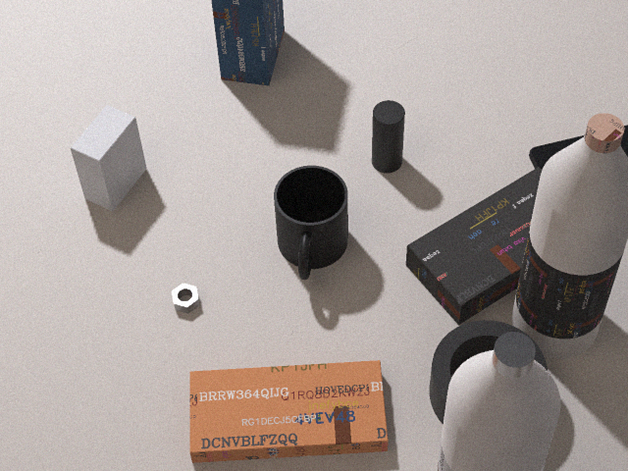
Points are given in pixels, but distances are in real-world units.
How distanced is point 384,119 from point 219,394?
1.127 ft

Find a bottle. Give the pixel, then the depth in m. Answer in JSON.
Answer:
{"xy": [499, 410], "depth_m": 0.941}

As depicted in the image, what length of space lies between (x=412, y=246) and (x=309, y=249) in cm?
10.6

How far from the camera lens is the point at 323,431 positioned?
47.21 inches

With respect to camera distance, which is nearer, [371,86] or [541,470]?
[541,470]

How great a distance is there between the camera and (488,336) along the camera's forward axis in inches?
48.33

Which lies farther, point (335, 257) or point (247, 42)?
point (247, 42)

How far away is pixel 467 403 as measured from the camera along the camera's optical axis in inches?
37.74

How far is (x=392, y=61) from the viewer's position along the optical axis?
1498 millimetres

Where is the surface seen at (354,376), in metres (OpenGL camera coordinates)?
(0.040, -0.138, -1.232)

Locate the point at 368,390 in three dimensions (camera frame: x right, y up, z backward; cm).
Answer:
(5.3, -15.0, -122.3)

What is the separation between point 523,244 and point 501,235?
24mm

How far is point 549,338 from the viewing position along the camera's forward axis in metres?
1.236

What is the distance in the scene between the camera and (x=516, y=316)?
1263 millimetres

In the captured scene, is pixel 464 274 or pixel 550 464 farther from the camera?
pixel 464 274

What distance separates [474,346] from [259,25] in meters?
0.436

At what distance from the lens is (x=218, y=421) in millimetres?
1207

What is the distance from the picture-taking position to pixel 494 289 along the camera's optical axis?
1278 mm
